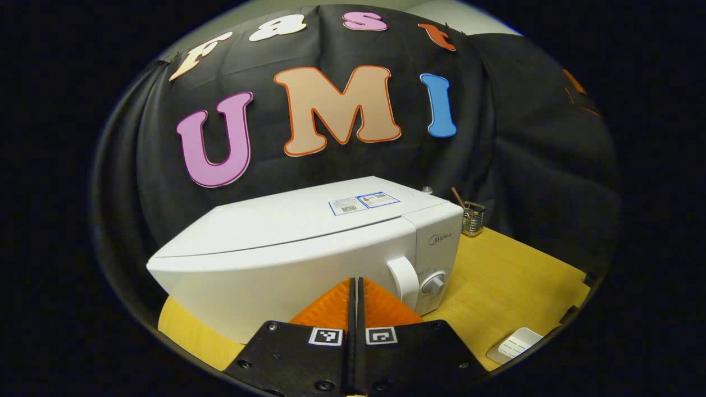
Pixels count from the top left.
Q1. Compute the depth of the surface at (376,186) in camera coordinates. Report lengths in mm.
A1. It's about 307 millimetres away.

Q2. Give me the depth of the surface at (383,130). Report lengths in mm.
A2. Close to 496 millimetres.

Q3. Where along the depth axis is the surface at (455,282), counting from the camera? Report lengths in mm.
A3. It's about 318 millimetres away.

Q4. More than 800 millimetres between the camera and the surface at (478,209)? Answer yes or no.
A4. no

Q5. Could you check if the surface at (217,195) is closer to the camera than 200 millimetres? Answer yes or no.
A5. no

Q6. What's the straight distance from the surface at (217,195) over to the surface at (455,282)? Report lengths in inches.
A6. I get 27.2 inches.

